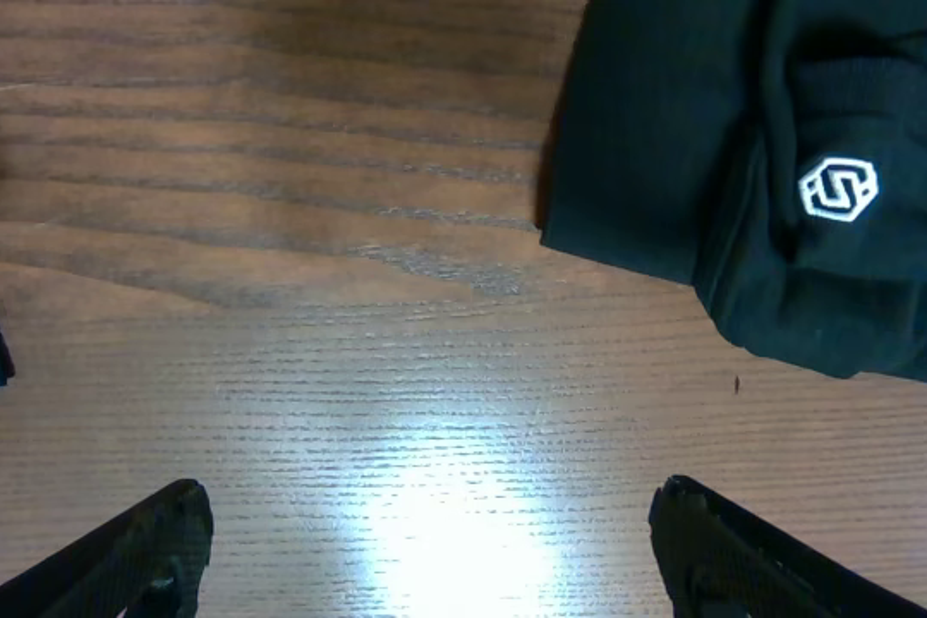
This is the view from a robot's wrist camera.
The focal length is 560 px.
<question>Does the gripper move away from the black garment at (735, 91) when it travels right?
1) Yes
2) No</question>
<answer>2) No</answer>
<question>Ignoring left and right, is the black garment at (735, 91) up or down from the white logo in the picture?
1) down
2) up</question>
<answer>2) up</answer>
<question>If the gripper wants to steer clear of the white logo, which way should it move laterally?
1) left
2) right</question>
<answer>1) left</answer>
